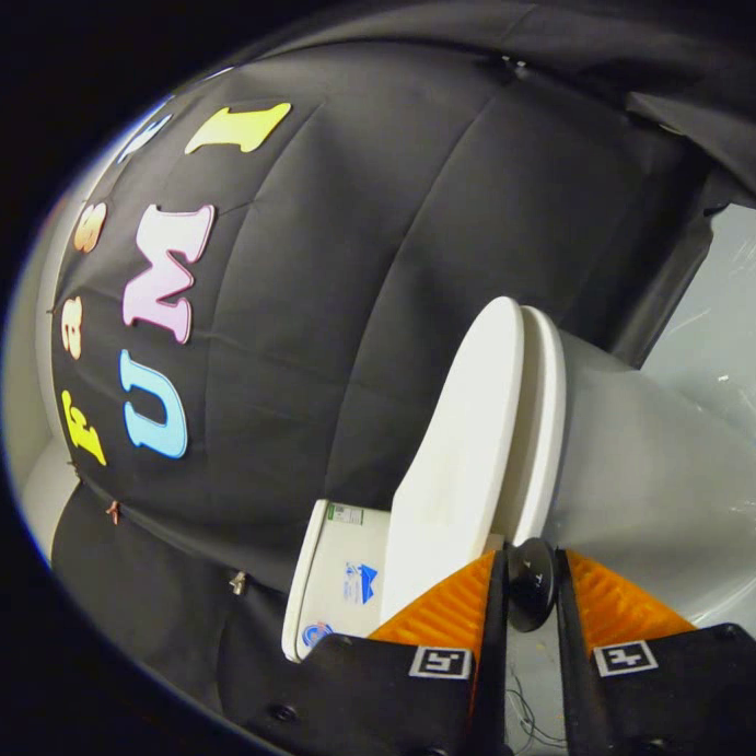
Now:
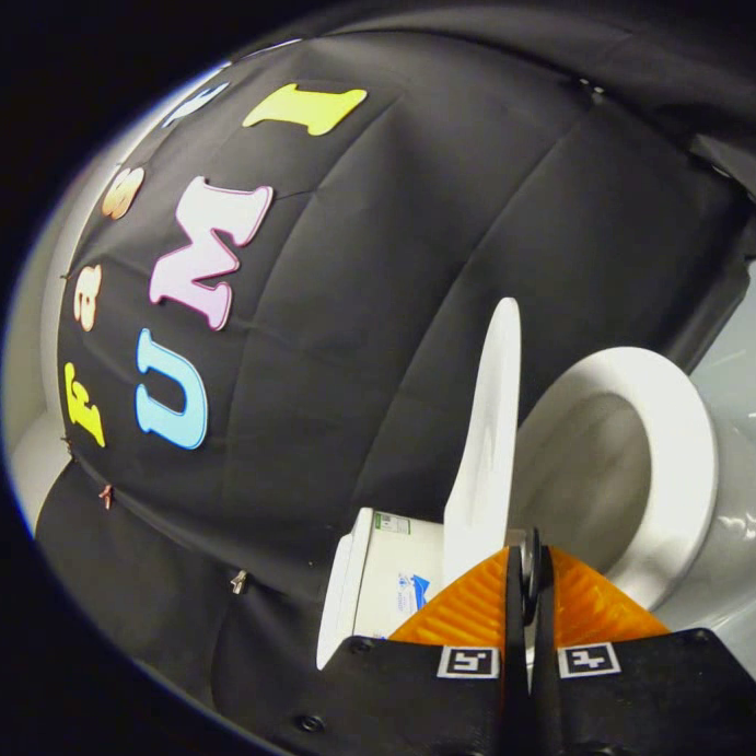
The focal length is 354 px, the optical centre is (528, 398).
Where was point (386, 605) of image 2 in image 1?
[334, 595]
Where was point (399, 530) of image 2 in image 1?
[352, 520]
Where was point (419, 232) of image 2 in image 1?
[349, 226]
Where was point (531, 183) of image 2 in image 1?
[454, 162]
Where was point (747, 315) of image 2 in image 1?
[711, 271]
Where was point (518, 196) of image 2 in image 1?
[442, 177]
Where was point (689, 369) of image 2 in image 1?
[657, 332]
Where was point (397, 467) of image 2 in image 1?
[359, 459]
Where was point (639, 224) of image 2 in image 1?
[577, 189]
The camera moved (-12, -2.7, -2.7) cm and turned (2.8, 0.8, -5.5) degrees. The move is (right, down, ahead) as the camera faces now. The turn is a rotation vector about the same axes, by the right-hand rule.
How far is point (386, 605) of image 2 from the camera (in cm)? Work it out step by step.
Same point in image 1: (334, 595)
Lens distortion: too large to triangulate
Depth by eye: about 41.1 cm
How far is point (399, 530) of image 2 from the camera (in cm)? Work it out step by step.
Same point in image 1: (352, 520)
Lens distortion: too large to triangulate
Depth by eye: about 59.3 cm
